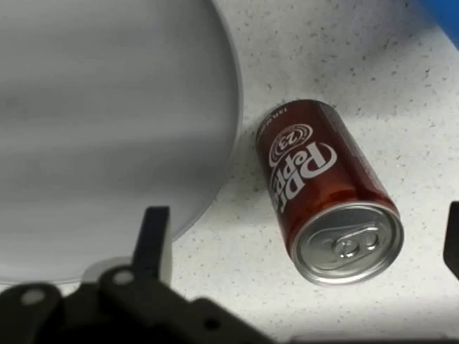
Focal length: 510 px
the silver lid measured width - 0.05 m
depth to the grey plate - 0.29 m
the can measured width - 0.05 m
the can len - 0.11 m
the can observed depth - 0.23 m
